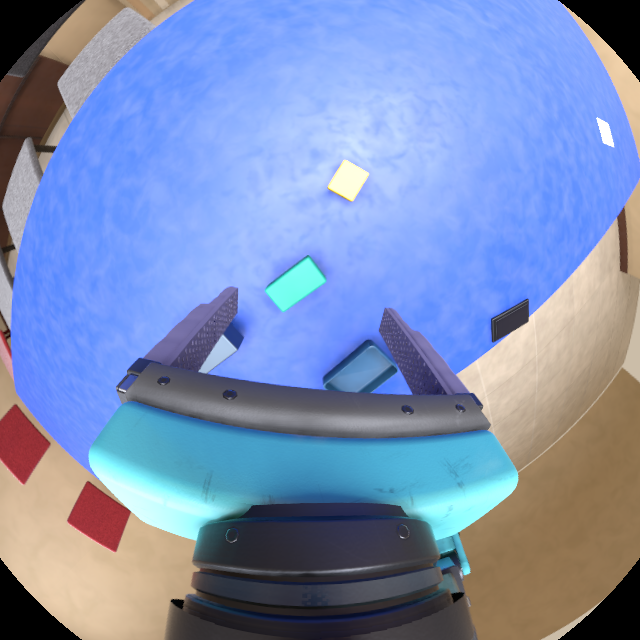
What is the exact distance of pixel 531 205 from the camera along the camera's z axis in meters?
0.332

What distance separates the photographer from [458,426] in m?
0.068

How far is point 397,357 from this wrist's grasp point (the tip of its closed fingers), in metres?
0.084

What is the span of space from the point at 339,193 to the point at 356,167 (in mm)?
50

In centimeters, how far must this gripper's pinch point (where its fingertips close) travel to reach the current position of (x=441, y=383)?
12.8

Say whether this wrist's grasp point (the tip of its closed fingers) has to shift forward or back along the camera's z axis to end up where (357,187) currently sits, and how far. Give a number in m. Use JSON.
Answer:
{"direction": "forward", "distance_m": 0.114}

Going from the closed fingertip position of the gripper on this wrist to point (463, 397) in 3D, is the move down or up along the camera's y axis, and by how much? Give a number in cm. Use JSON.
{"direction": "down", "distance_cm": 4.1}

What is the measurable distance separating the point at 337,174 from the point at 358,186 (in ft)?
0.120

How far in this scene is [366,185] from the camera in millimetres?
333

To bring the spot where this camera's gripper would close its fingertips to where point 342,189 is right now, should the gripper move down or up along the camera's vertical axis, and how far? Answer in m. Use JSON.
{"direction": "up", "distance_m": 0.187}

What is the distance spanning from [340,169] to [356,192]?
0.043m

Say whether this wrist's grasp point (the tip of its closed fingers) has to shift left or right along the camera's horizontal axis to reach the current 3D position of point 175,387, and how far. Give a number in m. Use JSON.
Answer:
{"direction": "left", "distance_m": 0.038}

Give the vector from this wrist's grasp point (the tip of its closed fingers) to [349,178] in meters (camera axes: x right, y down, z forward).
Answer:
(0.052, -0.203, 0.108)

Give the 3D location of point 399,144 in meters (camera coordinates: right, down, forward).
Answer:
(0.129, -0.284, 0.302)

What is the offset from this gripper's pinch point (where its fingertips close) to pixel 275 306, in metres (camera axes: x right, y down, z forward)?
(-0.069, -0.014, 0.205)

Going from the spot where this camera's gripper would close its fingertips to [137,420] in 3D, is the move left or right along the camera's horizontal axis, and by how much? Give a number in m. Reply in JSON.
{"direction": "left", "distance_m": 0.042}

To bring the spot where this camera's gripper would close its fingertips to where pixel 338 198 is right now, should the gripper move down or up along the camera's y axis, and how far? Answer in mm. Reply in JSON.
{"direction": "up", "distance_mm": 180}

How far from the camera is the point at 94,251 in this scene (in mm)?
340

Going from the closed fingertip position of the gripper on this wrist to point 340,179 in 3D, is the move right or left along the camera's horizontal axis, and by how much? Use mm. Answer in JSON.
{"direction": "right", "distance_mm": 39}

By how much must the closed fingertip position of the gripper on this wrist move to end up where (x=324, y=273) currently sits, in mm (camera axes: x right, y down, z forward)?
(15, -68, 184)
